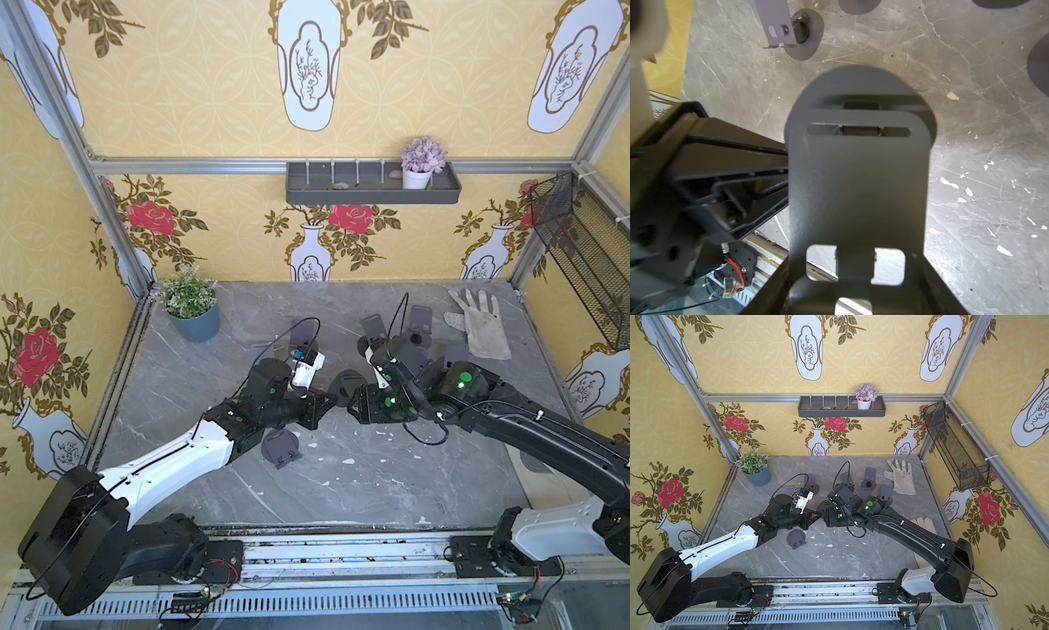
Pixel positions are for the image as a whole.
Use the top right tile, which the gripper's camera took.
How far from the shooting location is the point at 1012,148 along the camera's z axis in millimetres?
199

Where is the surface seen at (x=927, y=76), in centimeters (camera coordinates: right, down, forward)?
(12.4, -10.5, 24.0)

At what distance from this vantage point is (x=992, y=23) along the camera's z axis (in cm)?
20.9

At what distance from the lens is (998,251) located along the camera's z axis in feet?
0.671

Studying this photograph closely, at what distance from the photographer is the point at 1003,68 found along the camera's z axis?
0.204m

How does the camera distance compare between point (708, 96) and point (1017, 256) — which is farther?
point (708, 96)

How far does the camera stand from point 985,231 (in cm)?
21.0

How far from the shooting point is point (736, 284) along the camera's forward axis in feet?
1.231

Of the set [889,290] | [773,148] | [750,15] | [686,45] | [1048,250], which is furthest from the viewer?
[686,45]

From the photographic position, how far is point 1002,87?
204 millimetres

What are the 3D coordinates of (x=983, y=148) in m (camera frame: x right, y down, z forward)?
(0.183, -0.011, 0.212)

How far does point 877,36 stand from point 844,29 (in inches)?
2.39

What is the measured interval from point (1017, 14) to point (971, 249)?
0.274 metres

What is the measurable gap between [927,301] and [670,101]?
2.319 feet

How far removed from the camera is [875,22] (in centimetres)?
27.1

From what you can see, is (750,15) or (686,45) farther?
(686,45)

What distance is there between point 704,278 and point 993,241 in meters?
0.575
